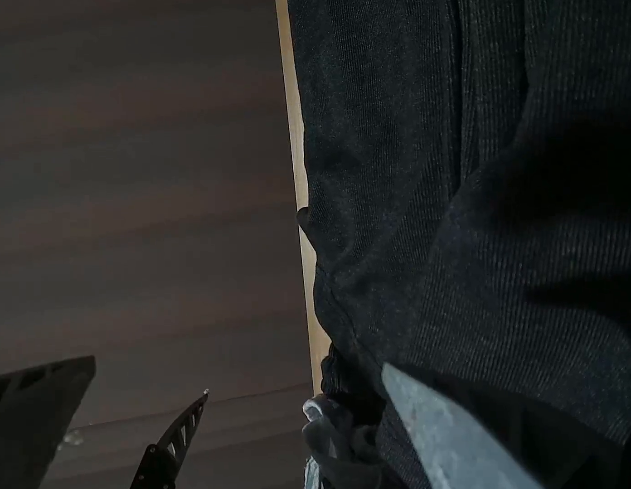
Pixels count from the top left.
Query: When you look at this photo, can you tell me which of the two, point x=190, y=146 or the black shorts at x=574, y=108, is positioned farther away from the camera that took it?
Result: Point x=190, y=146.
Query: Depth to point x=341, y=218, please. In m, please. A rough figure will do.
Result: Roughly 0.29 metres.
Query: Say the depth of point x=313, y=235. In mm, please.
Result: Roughly 336 millimetres.
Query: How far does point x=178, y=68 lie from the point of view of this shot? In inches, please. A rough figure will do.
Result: Roughly 33 inches.
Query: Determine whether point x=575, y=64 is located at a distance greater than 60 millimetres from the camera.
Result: Yes.
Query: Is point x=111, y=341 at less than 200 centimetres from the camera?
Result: Yes.
